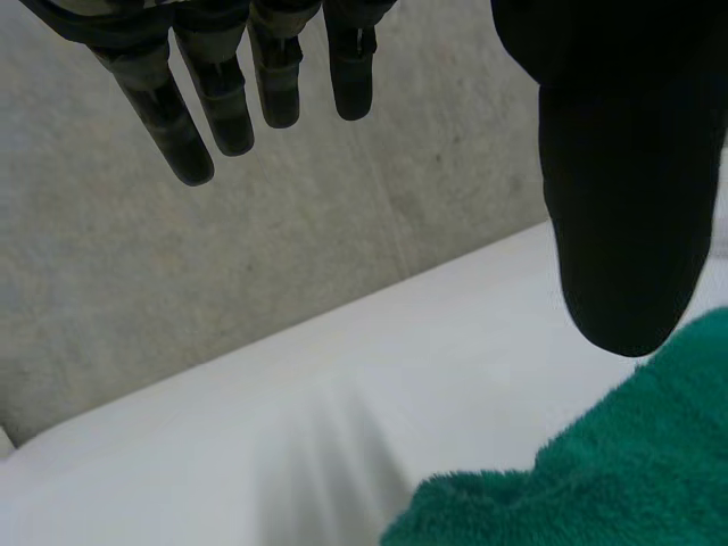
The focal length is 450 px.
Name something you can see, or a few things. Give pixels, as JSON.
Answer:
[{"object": "towel", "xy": [603, 477]}]

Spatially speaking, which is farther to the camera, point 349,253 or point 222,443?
point 349,253

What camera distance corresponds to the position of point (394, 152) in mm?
631

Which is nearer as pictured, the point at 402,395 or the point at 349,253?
the point at 402,395

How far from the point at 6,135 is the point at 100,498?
16.50 inches

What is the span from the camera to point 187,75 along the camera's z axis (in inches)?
21.39

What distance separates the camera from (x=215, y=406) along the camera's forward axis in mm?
498

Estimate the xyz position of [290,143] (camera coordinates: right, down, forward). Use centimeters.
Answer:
(-9.9, -17.7, 59.3)

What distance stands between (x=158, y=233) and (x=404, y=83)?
387 millimetres

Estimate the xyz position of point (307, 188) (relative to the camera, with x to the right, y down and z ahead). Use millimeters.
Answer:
(-78, -121, 610)

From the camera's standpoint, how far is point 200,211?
1.904 feet

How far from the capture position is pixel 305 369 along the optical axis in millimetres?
516

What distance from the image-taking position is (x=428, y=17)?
60.6 cm

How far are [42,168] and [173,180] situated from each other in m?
0.146

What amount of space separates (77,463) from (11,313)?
0.217 metres

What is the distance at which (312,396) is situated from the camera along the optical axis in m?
0.462

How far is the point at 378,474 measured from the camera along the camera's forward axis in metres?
0.346
